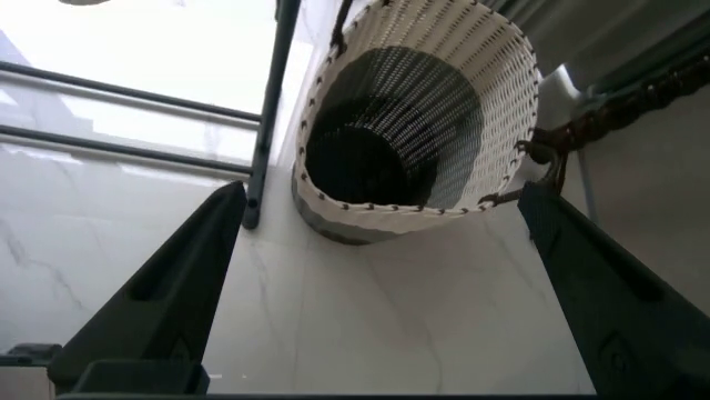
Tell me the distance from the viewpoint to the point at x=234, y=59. The depth is 87.6 cm.
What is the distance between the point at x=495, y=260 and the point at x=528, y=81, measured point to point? approx 51.9 cm
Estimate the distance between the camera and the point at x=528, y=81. The depth is 62.5 cm.
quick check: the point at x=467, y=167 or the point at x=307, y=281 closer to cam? The point at x=467, y=167 is closest.
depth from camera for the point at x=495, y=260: The depth is 98.0 cm.
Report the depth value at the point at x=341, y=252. The camera is 85.7 cm from the point at x=341, y=252.
